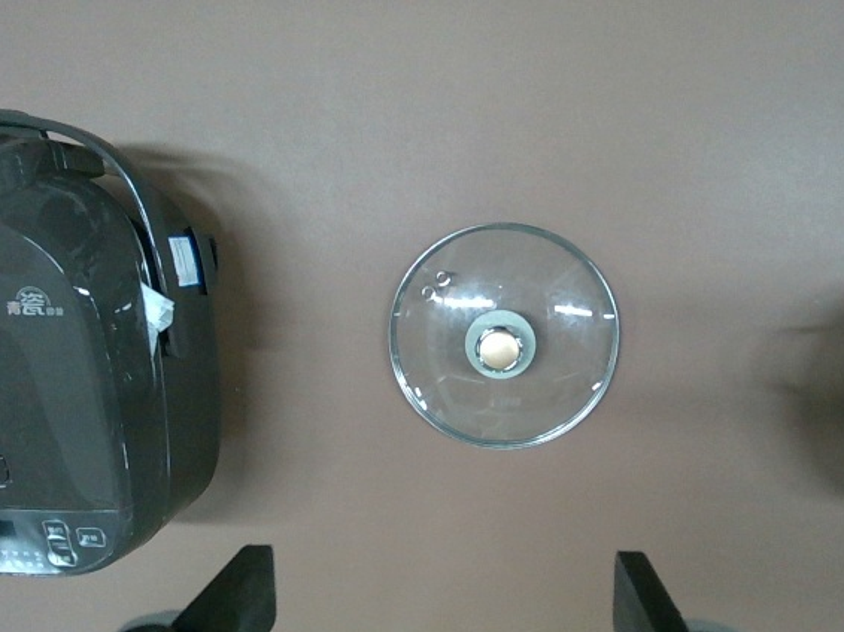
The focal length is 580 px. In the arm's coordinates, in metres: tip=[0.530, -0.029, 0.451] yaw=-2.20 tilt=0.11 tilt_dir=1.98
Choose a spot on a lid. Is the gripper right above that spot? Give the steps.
Lid: pixel (504, 321)
Going straight down, the gripper lands at: (494, 353)
Offset right in the image ~ 0.009 m
Offset up in the image ~ 0.028 m
Image right, in the arm's axes = (cos(yaw), sin(yaw)) = (cos(-2.20), sin(-2.20)) = (-0.589, -0.808)
Image up, in the arm's axes = (-sin(yaw), cos(yaw)) = (0.808, -0.589)
Move = offset right * image right + offset up * image up = 0.009 * (-0.589, -0.808) + 0.028 * (0.808, -0.589) = (0.017, -0.024) m
New position = tip + move = (0.530, -0.029) + (0.017, -0.024) = (0.547, -0.053) m
Distance to move = sqrt(0.017**2 + (-0.024)**2) = 0.029 m
Lined up (within 0.02 m)? 0.029 >= 0.02, so no
